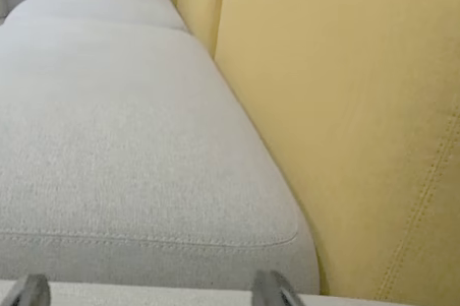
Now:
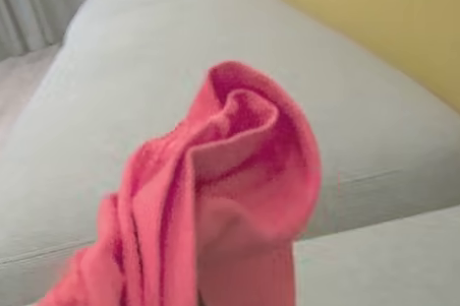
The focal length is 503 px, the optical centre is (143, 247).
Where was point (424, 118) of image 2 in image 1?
[269, 207]
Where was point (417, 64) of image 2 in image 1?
[288, 157]
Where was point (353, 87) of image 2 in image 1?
[225, 161]
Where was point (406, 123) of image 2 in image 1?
[252, 206]
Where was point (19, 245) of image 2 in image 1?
out of view
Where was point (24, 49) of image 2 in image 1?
out of view
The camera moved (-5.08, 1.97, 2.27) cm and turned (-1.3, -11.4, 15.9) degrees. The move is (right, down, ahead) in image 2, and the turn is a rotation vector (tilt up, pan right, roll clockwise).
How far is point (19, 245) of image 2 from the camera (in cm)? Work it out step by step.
In image 1: out of view, so can't triangulate
Depth by eye ≈ 48.4 cm
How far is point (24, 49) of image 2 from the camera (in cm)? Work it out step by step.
In image 1: out of view, so can't triangulate
Depth by eye ≈ 333.4 cm
